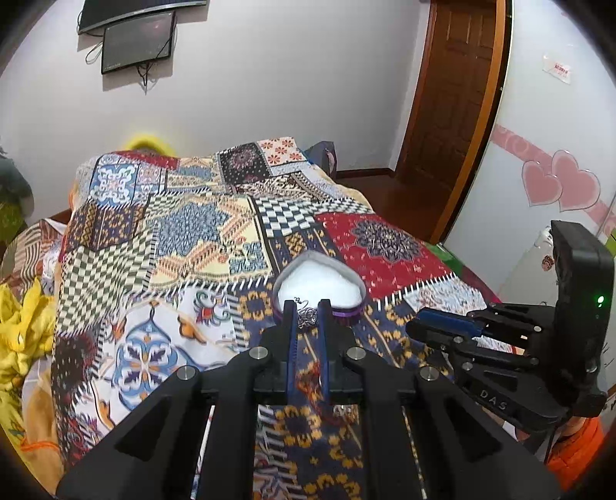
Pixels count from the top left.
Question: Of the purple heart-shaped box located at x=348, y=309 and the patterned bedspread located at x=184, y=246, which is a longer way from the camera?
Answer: the patterned bedspread

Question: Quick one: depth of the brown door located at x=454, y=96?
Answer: ~1.28 m

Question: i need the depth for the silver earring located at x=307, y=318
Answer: ~0.22 m

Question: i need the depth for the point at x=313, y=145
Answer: ~1.49 m

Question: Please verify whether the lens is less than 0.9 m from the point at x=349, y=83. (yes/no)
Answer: no

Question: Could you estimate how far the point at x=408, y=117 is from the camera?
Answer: ~1.78 m

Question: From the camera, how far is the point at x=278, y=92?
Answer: ~1.24 m

